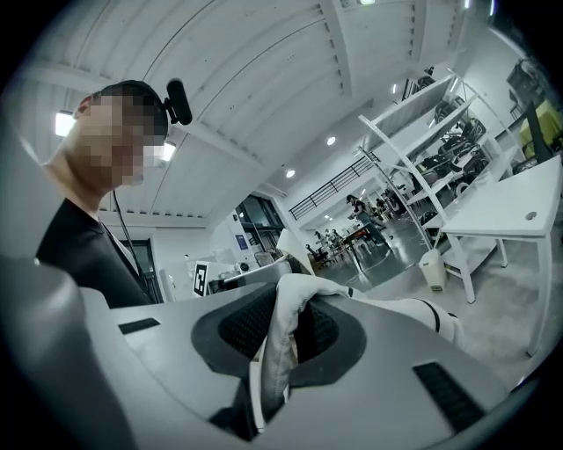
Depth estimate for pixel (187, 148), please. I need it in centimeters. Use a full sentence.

The estimated depth of pixel (187, 148) from the camera is 140 cm.

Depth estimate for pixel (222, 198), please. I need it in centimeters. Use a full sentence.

The estimated depth of pixel (222, 198) from the camera is 273 cm.

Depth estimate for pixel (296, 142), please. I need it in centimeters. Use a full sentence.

The estimated depth of pixel (296, 142) from the camera is 208 cm.

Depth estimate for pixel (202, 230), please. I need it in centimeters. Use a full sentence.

The estimated depth of pixel (202, 230) from the camera is 289 cm.

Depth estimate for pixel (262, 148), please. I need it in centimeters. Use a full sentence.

The estimated depth of pixel (262, 148) from the camera is 210 cm.

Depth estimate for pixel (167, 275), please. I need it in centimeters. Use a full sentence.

The estimated depth of pixel (167, 275) from the camera is 143 cm.

